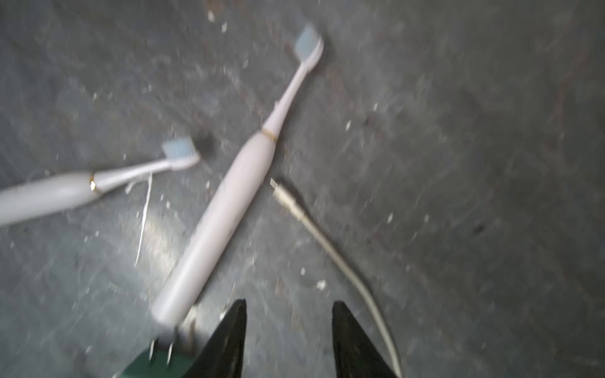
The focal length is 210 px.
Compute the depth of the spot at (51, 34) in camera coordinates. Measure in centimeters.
Somewhere near 17.1 cm.
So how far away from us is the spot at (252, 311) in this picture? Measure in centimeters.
Its depth is about 15.6 cm.
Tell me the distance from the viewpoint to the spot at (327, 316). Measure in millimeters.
Its depth is about 155 mm.
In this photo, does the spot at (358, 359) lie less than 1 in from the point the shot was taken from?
No.
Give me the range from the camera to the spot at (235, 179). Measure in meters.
The camera is 0.142 m from the spot at (235, 179).
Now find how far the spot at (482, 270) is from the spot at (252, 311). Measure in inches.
They're about 6.7 in apart.
